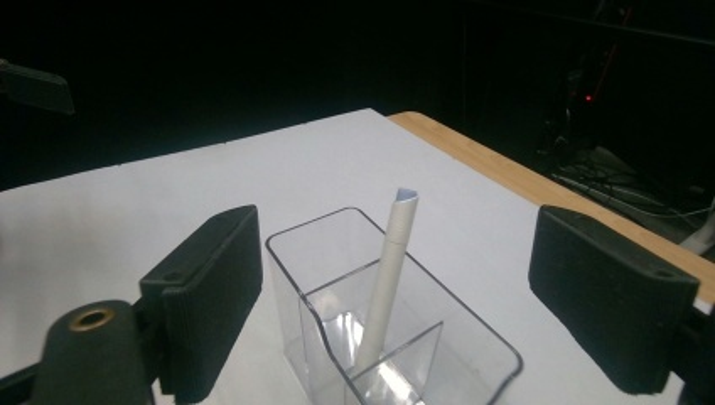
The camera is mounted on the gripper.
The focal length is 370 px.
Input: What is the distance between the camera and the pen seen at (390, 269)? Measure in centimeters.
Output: 19.0
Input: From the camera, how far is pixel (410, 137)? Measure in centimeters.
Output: 55.6
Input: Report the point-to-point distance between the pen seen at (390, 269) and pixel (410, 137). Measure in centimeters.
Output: 39.5
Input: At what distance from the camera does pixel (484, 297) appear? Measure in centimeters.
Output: 30.8
